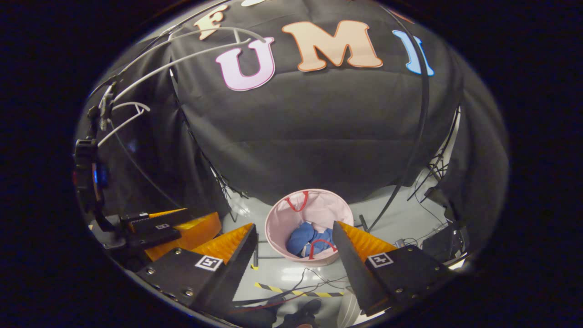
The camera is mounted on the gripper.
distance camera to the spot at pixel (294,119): 25.1 inches
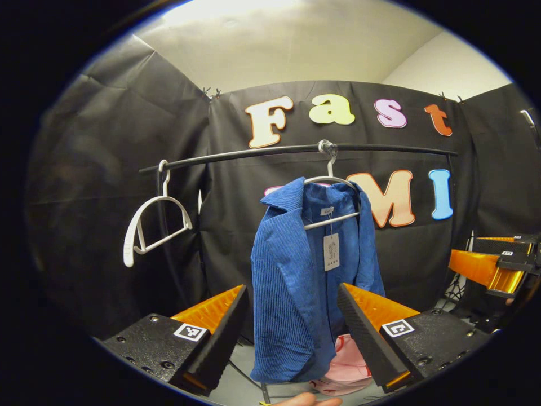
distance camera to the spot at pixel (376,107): 27.6 inches
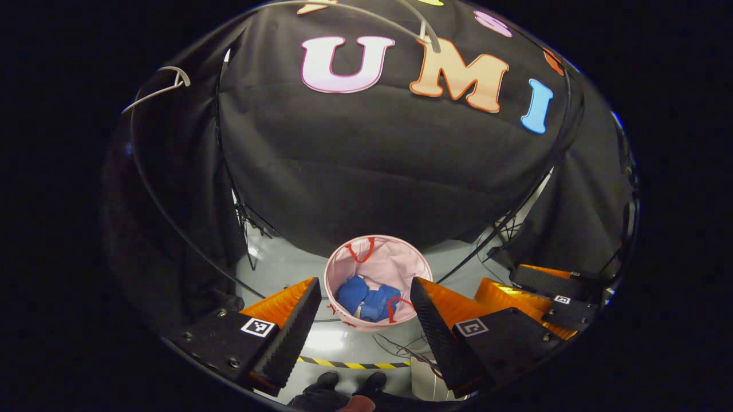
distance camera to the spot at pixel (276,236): 41.2 inches
